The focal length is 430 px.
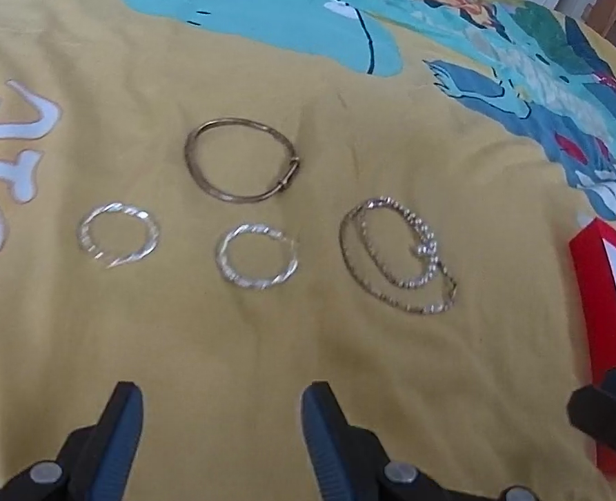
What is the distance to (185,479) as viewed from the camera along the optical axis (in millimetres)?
133

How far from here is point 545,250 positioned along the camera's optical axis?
30.9 centimetres

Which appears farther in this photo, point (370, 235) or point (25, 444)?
point (370, 235)

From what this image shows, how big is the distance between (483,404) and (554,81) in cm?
75.4

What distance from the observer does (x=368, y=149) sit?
11.58 inches

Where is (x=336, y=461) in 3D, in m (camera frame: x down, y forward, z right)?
(0.045, 0.084, 0.008)

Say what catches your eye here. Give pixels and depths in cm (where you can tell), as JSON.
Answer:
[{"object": "bunched chain bracelet", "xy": [399, 257]}, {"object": "yellow dinosaur-print bedspread", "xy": [161, 404], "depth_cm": 14.8}, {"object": "thin gold bangle", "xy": [243, 160]}]

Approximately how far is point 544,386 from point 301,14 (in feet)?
1.382

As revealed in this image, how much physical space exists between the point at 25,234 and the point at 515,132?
1.504 feet

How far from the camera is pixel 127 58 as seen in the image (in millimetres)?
278

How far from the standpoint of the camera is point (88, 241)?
0.180 meters

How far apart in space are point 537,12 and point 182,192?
1.145 meters

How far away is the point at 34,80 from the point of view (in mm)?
229

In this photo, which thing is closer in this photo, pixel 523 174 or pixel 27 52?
pixel 27 52

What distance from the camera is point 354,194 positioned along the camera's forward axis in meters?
0.261

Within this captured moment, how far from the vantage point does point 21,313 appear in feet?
0.473

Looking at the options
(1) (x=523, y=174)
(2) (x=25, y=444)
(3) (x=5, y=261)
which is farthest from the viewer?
(1) (x=523, y=174)

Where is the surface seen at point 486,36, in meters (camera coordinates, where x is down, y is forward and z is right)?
(-0.391, 0.663, 0.346)
